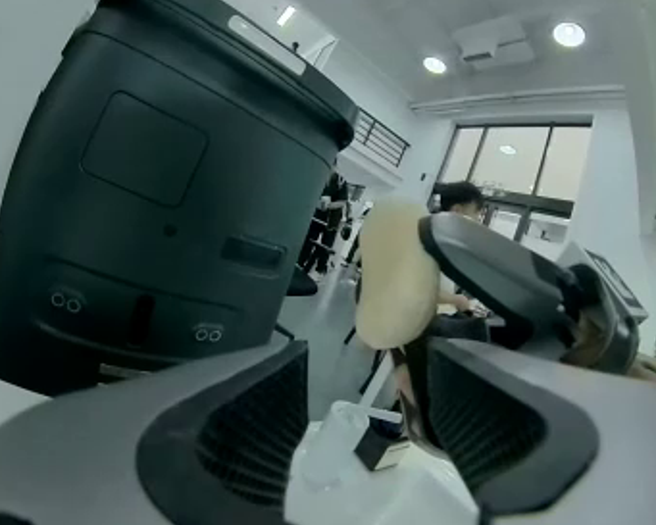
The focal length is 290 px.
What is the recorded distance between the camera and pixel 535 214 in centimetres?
441.2

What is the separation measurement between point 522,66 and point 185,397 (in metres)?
6.176

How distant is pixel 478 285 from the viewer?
0.387ft

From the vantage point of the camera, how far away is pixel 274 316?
0.596 m

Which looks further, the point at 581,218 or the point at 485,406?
the point at 581,218

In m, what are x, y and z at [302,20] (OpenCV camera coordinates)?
(-0.643, -4.667, 4.462)

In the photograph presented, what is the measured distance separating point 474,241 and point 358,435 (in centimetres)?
35.3

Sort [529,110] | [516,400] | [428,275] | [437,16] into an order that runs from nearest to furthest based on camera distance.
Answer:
[516,400] → [428,275] → [437,16] → [529,110]

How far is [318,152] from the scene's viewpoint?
20.20 inches

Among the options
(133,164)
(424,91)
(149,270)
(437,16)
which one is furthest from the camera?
(424,91)

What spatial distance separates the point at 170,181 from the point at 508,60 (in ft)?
19.308

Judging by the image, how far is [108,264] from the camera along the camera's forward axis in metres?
0.385

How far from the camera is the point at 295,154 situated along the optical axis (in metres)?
0.486

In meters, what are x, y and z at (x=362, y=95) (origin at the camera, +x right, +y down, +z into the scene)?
(0.684, -3.589, 5.521)

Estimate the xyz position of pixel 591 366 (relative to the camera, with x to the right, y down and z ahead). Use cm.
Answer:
(11.9, 5.5, 10.3)

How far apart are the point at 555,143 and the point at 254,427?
20.383 feet

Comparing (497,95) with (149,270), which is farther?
(497,95)

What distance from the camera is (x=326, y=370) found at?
5.746 ft

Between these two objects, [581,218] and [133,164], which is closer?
[133,164]

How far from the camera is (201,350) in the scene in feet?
1.670

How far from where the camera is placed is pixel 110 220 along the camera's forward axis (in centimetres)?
36.8

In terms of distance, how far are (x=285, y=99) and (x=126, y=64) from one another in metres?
0.243

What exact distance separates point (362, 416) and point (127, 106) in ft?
1.699
